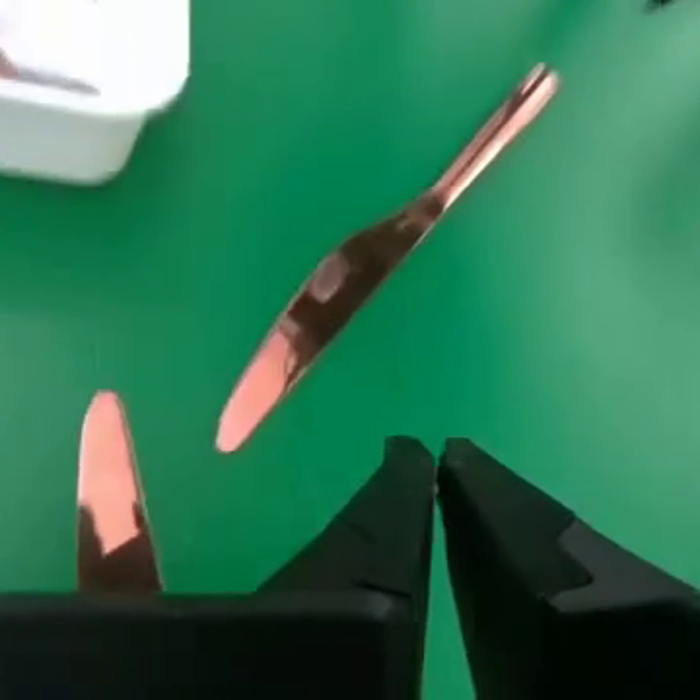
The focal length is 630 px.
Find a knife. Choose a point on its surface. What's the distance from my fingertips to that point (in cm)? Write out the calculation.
Where the fingertips would meet: at (444, 466), depth: about 11.0 cm
Knife: at (352, 271), depth: about 21.6 cm
Ahead = object depth - fingertip depth = 21.6 - 11.0 = 10.6 cm
Right of the fingertips: about -2.2 cm
Down from the fingertips: about -4.8 cm
Total distance = sqrt(ahead^2 + right^2 + down^2) = sqrt(10.6^2 + (-2.2)^2 + (-4.8)^2) = 11.8 cm
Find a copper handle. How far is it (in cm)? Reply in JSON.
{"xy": [518, 113], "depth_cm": 28.2}
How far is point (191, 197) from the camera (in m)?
0.199
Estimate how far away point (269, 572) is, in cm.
17.0
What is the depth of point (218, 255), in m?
0.196
